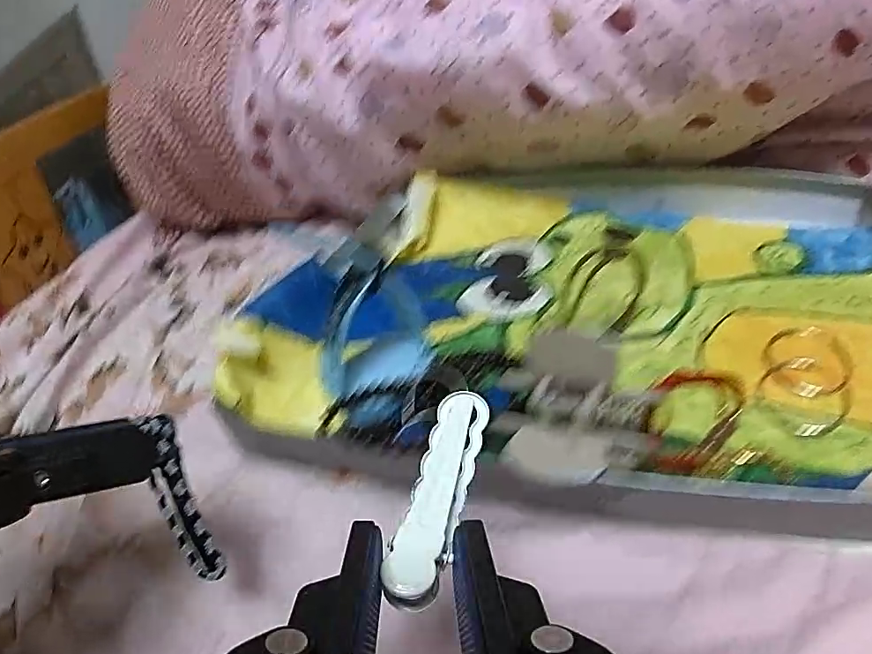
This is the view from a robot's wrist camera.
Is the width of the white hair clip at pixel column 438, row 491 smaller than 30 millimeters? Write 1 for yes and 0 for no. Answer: 1
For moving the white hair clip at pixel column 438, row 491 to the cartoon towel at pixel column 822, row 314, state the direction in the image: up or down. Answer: up
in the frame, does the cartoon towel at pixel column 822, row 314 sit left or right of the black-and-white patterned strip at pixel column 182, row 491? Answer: right
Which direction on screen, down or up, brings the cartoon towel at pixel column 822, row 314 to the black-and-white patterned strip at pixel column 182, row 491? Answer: down
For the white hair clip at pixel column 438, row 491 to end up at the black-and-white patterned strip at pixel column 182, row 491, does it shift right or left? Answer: left
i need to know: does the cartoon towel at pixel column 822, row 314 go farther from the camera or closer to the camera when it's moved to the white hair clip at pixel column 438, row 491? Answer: closer
